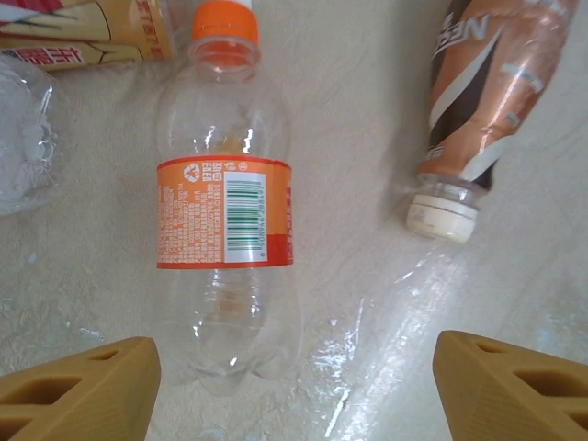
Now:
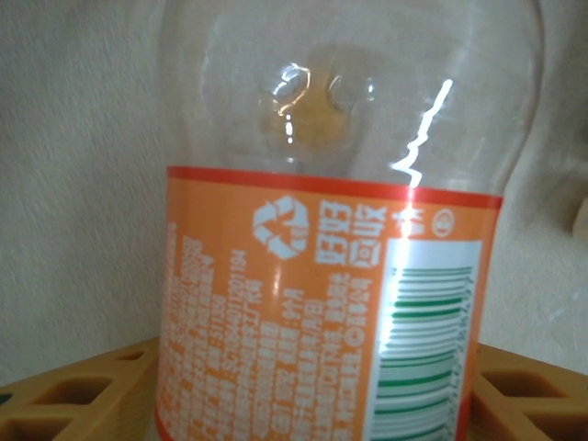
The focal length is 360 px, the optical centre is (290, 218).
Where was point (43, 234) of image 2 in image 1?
[125, 214]
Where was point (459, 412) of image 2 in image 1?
on the gripper
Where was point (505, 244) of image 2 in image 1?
[370, 232]
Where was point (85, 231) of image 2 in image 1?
[145, 214]
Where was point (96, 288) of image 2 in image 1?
[147, 244]
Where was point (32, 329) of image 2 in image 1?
[113, 263]
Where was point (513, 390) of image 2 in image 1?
on the gripper
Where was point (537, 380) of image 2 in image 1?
on the gripper
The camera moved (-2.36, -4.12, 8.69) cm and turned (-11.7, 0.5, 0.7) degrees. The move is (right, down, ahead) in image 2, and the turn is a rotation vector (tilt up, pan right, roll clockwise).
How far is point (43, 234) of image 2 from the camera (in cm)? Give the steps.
In image 1: (125, 214)
Lens distortion: small
Corrected for the turn = (125, 214) rotated by (11.7, -0.5, -0.7) degrees = (117, 141)
Shift in y = 141 − 234 = -93 px
Pixels from centre = 141 − 218 = -77 px
Depth = (focal length × move down − pixels from centre × move ahead) ÷ shift = (360 × (-4.12) − (-77) × 8.69) ÷ (-93) = (-1483.2 − (-669.13)) ÷ (-93) = -814.07 ÷ (-93) = 8.8 cm
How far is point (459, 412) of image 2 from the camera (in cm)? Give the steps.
In image 1: it moves with the camera, so can't triangulate
Depth by eye ≈ 5.9 cm
